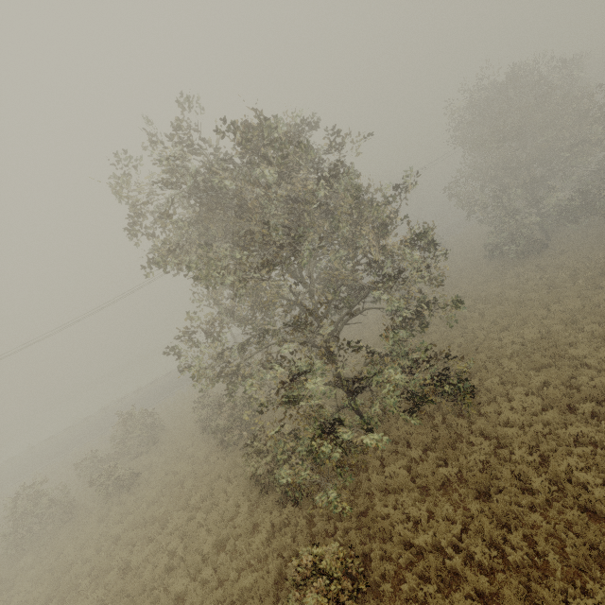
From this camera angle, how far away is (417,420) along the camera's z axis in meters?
11.2

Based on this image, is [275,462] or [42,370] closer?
[275,462]

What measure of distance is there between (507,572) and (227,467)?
42.0 feet

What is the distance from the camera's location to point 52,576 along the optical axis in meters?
13.7

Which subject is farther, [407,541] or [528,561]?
[407,541]

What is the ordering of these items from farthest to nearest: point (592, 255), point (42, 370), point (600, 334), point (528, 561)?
point (42, 370), point (592, 255), point (600, 334), point (528, 561)

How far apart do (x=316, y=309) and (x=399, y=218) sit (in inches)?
193

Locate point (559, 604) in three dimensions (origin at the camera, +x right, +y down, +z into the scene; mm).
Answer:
(5502, 6474, 6484)

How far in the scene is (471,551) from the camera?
7.90 metres

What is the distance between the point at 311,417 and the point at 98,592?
11731 mm

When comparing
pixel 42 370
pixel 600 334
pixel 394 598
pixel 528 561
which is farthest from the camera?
pixel 42 370

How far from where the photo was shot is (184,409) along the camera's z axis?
87.3ft

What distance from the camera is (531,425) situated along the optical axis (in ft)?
36.2

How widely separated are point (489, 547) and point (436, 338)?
40.3 ft

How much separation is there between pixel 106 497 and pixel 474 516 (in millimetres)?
18981

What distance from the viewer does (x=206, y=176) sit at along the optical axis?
9.85 metres

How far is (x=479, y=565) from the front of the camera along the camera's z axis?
7.91 m

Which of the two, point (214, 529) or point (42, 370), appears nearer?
point (214, 529)

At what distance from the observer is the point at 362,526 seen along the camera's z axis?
1027 centimetres

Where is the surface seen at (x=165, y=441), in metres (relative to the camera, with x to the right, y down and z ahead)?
(-9.88, 10.08, 21.88)
